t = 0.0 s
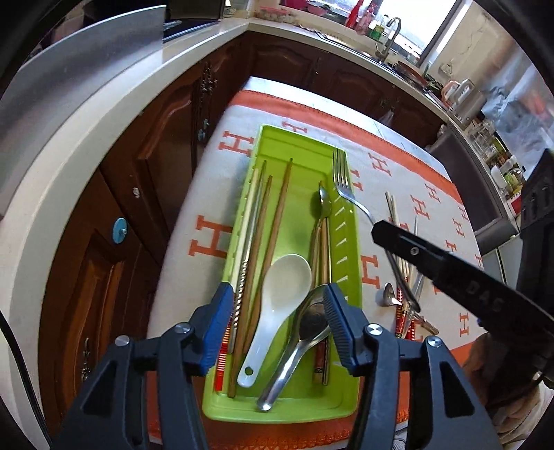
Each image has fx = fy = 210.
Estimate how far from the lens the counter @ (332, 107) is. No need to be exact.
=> 43 cm
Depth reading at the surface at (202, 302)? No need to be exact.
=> 17 cm
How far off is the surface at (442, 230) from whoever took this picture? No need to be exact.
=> 34 cm
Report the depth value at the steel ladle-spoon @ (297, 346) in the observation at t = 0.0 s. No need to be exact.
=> 16 cm
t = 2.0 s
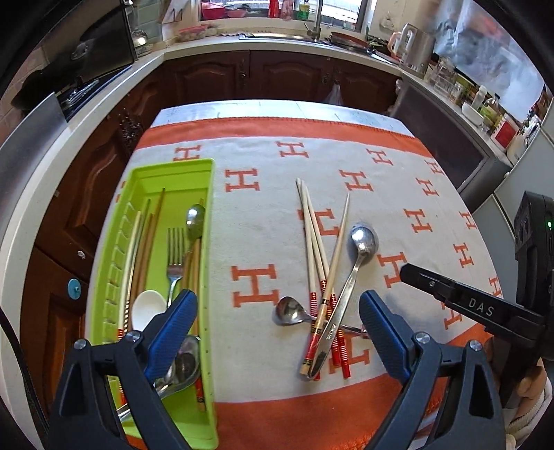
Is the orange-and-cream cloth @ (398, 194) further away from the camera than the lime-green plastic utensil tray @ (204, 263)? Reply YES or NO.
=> YES
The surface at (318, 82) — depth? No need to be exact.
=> 76 cm
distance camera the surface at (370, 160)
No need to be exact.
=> 35 cm
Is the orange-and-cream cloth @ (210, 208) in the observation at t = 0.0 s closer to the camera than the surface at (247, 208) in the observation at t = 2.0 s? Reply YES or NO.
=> YES
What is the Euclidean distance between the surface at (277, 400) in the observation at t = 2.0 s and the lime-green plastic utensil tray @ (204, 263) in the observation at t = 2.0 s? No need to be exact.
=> 15 cm
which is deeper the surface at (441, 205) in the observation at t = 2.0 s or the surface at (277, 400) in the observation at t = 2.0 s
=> the surface at (441, 205) in the observation at t = 2.0 s
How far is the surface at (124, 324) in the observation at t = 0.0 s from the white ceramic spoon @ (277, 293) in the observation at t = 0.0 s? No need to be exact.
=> 29 cm
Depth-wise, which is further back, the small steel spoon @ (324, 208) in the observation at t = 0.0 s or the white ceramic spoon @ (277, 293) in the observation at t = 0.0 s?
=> the small steel spoon
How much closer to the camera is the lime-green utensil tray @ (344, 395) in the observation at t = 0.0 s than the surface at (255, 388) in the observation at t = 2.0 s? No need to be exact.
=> 2 cm
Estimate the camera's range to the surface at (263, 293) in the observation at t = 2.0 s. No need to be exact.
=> 21 cm
